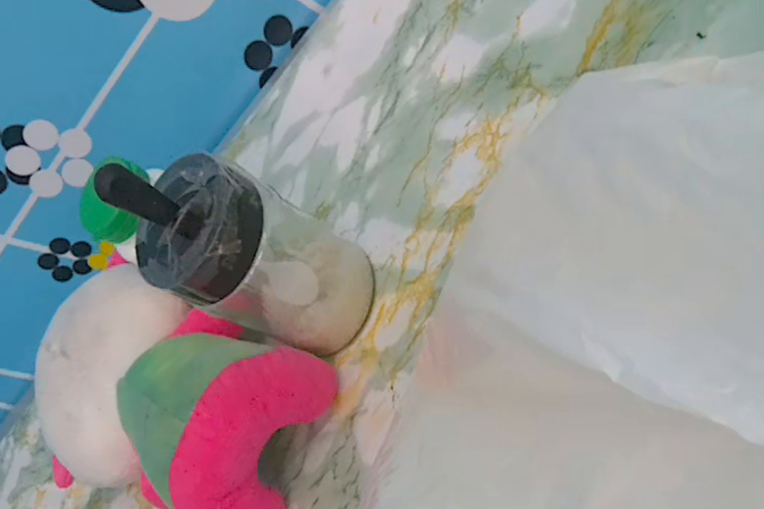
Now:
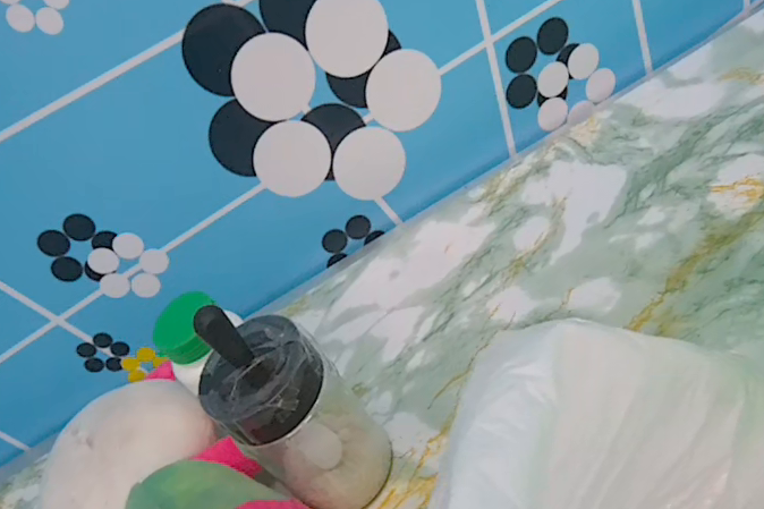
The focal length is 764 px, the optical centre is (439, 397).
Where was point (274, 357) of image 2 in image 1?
[200, 201]
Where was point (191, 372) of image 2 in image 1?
[128, 247]
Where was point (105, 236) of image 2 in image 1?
[14, 132]
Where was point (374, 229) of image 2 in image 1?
[297, 27]
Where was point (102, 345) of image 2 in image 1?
[62, 250]
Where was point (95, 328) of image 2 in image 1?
[47, 235]
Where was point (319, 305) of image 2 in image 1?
[260, 133]
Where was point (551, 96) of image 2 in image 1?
out of view
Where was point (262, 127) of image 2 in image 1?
out of view
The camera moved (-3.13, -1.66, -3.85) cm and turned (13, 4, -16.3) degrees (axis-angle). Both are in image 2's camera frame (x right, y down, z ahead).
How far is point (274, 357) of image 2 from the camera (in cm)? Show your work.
In image 1: (200, 201)
Lens distortion: small, but non-square pixels can throw off triangulation
Depth ≈ 38.5 cm
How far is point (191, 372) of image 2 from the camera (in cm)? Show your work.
In image 1: (128, 247)
Lens distortion: small, but non-square pixels can throw off triangulation
Depth ≈ 44.2 cm
